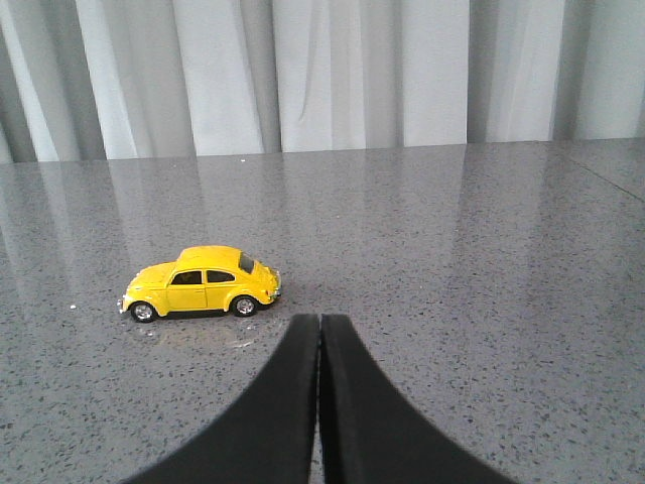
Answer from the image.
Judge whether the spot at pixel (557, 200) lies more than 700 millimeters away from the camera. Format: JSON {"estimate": false}
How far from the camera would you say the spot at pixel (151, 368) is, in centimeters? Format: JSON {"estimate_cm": 29.7}
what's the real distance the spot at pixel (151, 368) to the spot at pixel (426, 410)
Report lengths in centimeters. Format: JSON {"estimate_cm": 16.0}
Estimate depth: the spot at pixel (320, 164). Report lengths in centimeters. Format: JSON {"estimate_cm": 67.6}
